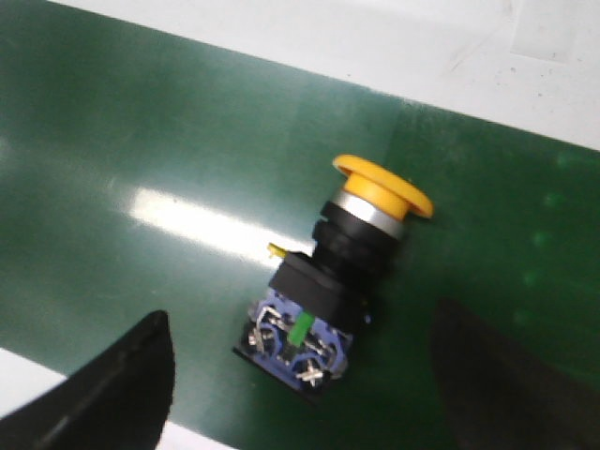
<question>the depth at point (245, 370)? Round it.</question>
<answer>The depth is 7in.</answer>
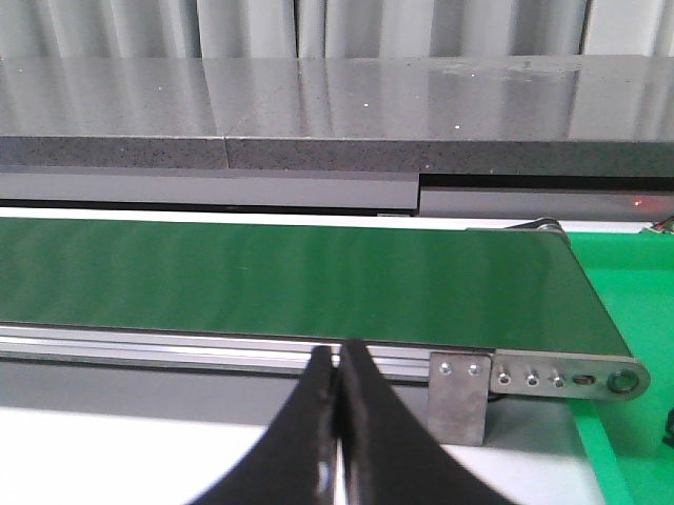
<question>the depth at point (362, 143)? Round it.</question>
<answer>The depth is 22in.</answer>
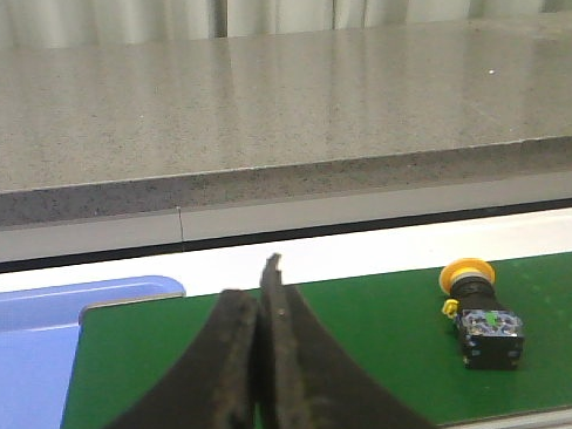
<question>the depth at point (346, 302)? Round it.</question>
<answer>The depth is 18in.</answer>
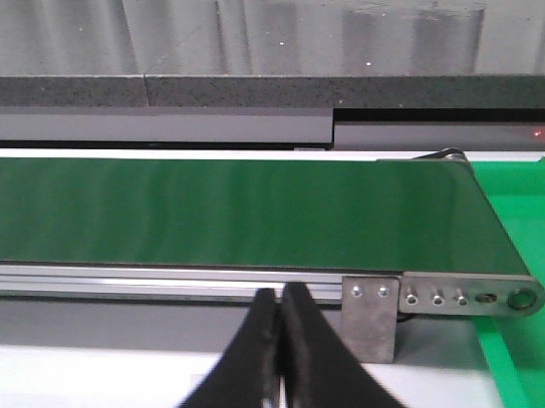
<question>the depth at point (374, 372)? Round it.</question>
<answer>The depth is 12in.</answer>
